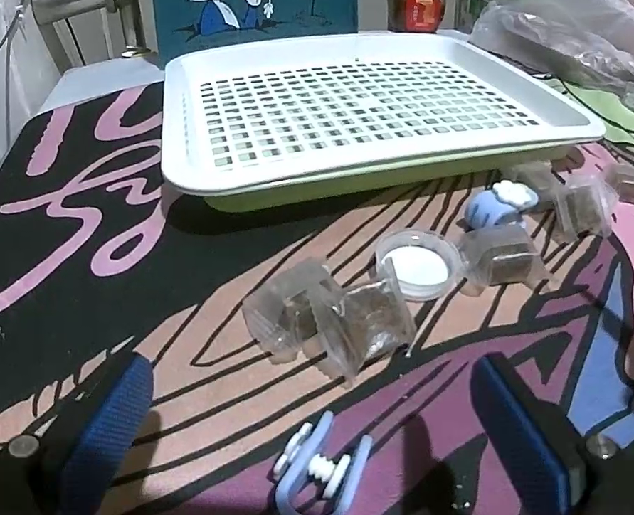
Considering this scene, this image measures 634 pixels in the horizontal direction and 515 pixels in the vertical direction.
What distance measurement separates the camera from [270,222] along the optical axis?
243 millimetres

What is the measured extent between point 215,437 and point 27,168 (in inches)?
11.23

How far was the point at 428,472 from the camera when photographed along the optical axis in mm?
137

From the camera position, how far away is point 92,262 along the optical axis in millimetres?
217

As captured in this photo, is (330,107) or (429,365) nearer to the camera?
(429,365)

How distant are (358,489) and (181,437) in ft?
0.22

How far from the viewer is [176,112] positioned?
277 mm

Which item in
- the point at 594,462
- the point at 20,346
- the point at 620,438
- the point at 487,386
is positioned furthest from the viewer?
the point at 20,346

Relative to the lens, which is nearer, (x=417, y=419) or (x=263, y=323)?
(x=417, y=419)

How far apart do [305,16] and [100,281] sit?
1.438 feet

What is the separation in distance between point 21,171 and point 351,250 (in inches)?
10.85

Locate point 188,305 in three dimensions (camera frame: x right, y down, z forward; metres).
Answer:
(-0.060, 0.023, 0.198)

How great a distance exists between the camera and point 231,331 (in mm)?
187

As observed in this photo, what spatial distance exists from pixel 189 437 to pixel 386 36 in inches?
16.97

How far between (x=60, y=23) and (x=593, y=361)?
77.8cm

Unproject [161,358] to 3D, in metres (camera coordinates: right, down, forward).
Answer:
(-0.066, 0.044, 0.175)

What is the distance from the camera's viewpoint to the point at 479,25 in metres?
0.49

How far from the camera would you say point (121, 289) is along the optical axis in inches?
8.03

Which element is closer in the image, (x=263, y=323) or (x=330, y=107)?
(x=263, y=323)

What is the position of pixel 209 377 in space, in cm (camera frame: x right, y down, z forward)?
(-4.3, 4.9, 16.9)

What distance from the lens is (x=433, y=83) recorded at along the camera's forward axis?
0.38 meters

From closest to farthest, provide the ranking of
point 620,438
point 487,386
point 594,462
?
point 594,462 < point 487,386 < point 620,438

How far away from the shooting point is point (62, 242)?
228 mm
